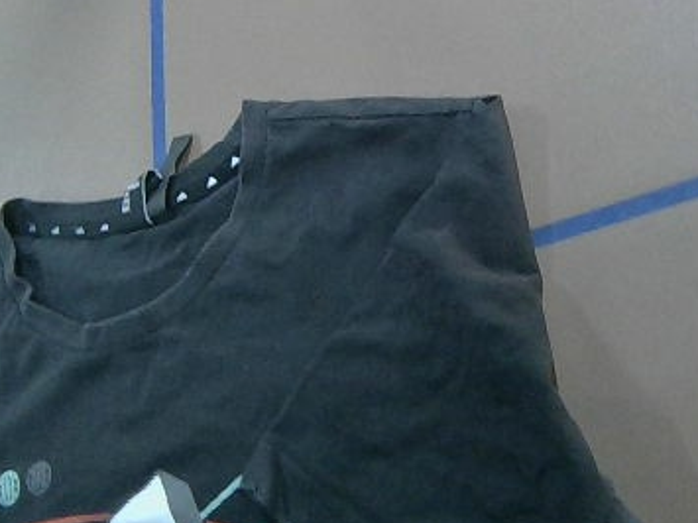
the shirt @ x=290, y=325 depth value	47.5 centimeters
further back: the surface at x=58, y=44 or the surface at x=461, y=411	The surface at x=58, y=44
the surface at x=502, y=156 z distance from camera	43.8 centimeters
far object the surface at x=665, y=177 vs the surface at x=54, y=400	The surface at x=54, y=400
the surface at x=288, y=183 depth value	50.5 centimeters
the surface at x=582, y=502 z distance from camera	37.8 centimeters
